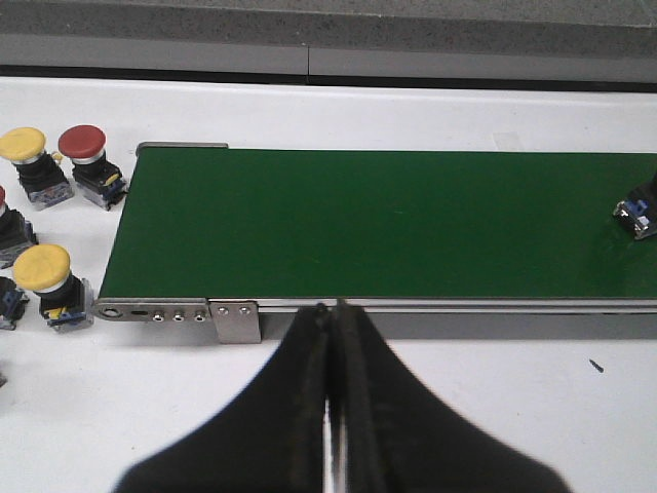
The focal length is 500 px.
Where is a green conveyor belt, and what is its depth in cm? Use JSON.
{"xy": [390, 220], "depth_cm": 40.5}
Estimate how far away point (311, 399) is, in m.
0.079
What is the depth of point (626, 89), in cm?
63.0
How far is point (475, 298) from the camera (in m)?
0.365
